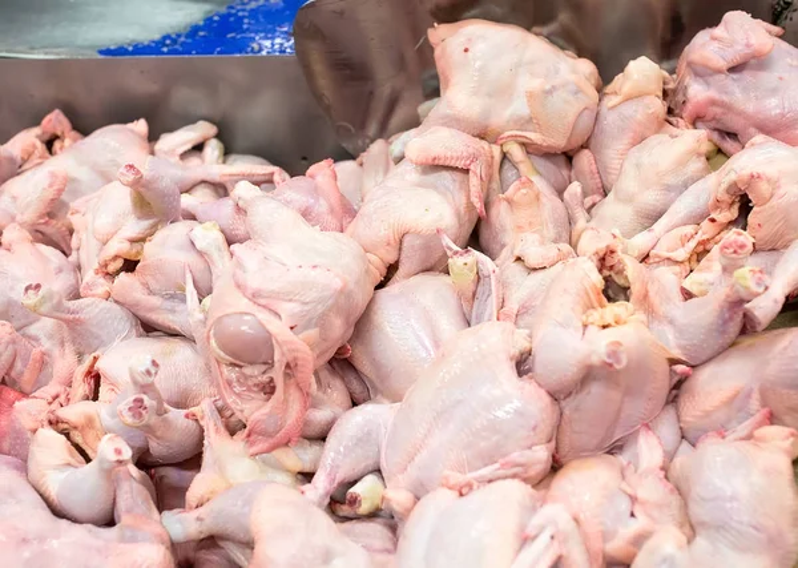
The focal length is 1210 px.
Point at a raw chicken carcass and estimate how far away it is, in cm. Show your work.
Position in the image: (279, 318)
Edges: (250, 451), (301, 217)
Size in pixels = sqrt((301 - 250)^2 + (451 - 217)^2) = 239 px
Physical size ≈ 22.0 cm
Depth = focal length * physical size / size in pixels = 1210 * 22.0 / 239 = 111.4 cm
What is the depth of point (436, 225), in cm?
122.8
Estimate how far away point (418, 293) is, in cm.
120.2
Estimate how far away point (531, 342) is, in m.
1.08
